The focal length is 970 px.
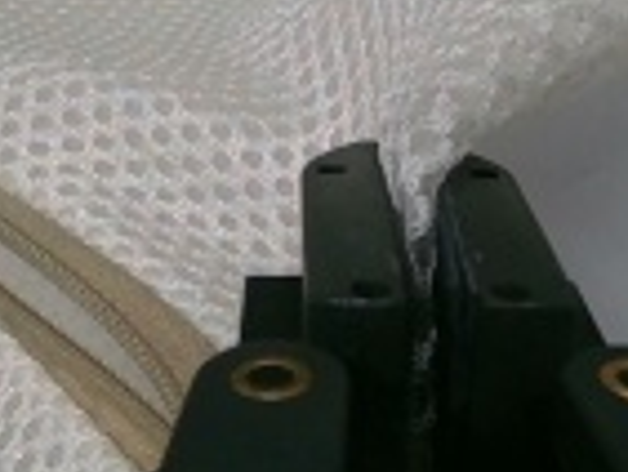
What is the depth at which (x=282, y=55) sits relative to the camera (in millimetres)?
140

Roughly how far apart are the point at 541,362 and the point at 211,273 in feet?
0.141

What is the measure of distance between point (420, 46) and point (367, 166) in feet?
0.084

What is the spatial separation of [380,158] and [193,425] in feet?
0.148

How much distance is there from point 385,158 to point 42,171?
0.044 m

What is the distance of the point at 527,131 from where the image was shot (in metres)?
0.165

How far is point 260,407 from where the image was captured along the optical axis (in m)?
0.067

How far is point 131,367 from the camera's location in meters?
0.103

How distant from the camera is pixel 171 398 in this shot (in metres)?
0.098

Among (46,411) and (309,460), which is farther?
(46,411)

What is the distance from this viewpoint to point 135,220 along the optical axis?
0.373 feet

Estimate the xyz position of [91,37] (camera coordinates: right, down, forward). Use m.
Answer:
(-0.039, -0.035, 0.170)

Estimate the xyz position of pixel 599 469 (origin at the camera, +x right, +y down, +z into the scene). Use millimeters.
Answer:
(18, 15, 63)

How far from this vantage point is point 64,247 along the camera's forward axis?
0.112 metres

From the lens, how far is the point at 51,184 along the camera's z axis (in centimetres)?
11.8

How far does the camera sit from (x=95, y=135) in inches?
4.76

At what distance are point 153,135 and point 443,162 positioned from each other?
38mm

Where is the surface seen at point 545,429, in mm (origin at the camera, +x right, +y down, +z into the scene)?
(18, 15, 75)

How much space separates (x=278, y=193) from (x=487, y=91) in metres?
0.026
